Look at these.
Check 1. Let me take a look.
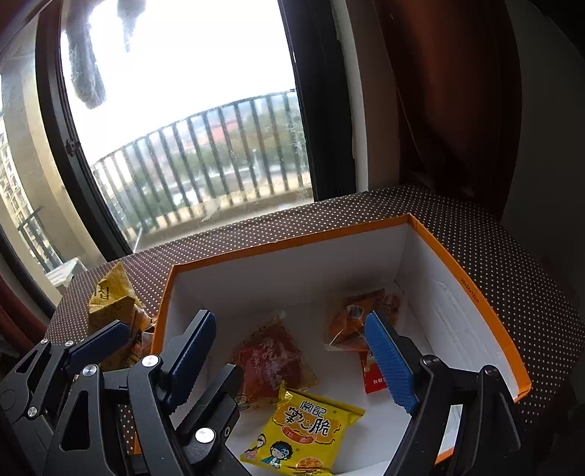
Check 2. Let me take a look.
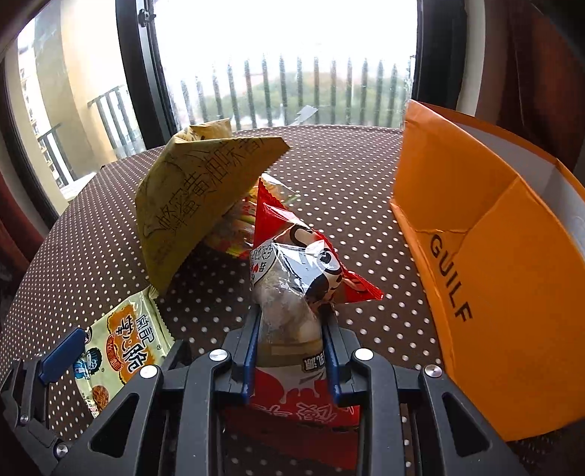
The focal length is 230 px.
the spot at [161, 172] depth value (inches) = 5.8
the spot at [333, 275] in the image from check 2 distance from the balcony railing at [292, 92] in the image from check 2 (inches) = 23.5
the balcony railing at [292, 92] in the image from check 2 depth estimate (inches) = 21.2
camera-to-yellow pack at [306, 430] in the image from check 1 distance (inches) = 5.9
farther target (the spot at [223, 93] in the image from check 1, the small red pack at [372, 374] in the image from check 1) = spot at [223, 93] in the image from check 1
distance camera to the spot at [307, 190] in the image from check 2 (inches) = 9.9
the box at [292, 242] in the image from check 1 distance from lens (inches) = 9.6
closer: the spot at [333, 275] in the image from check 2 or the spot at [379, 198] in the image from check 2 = spot at [333, 275] in the image from check 2
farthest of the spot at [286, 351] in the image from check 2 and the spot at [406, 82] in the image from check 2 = spot at [406, 82] in the image from check 2
